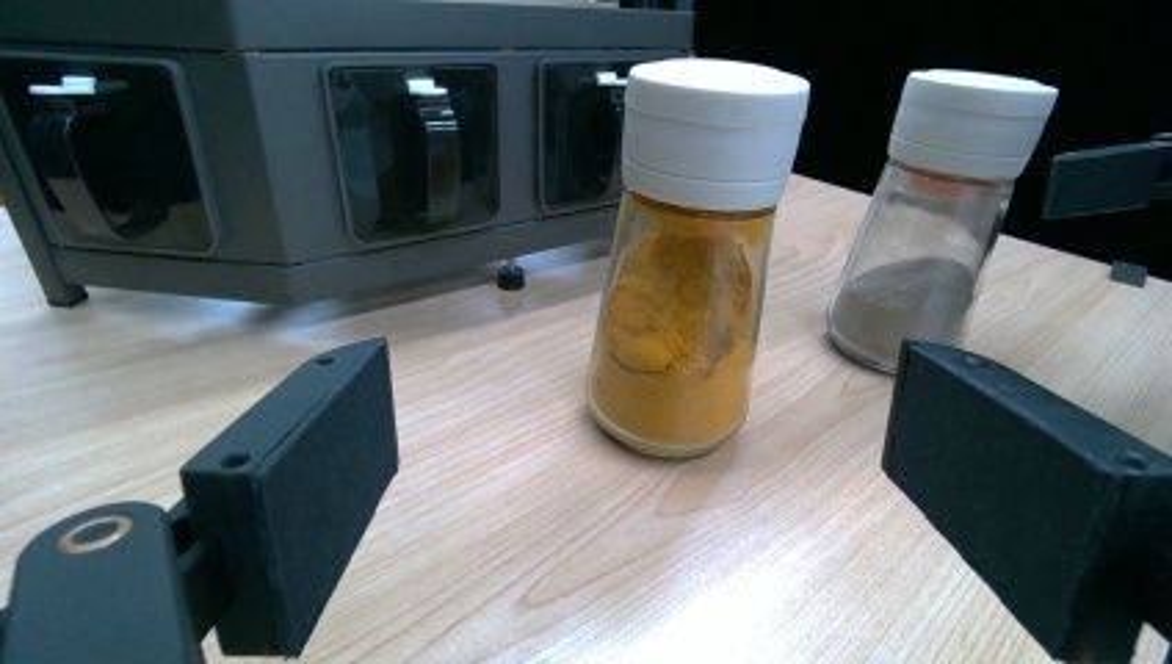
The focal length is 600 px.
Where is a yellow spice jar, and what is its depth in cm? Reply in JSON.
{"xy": [692, 255], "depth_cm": 18.5}
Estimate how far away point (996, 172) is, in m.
0.238
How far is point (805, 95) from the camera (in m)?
0.166
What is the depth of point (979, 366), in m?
0.084
